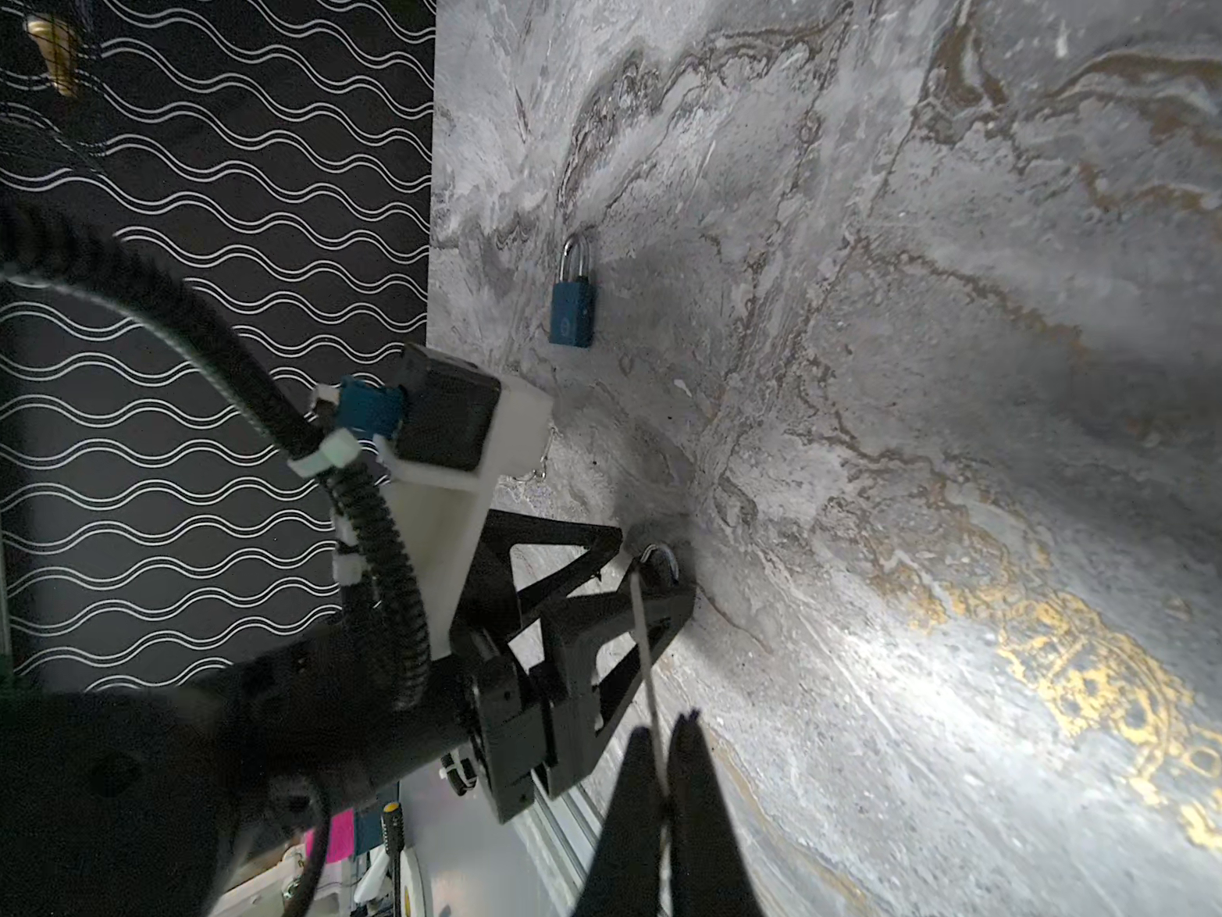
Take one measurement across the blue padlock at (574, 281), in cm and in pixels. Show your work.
Physical span ≈ 7.0 cm
Opposite edges: (570, 346), (578, 233)
Span in pixels = √((578 - 570)² + (346 - 233)²) = 113 px
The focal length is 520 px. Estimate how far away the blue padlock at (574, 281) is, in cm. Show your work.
Distance = focal length · physical span / span in pixels = 520 · 7.0 / 113 = 32.2 cm
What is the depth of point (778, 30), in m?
0.195
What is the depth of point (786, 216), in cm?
19.3
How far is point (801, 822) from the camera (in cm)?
19.0
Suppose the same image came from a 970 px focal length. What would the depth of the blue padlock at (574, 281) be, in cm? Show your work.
Distance = focal length · physical span / span in pixels = 970 · 7.0 / 113 = 60.1 cm
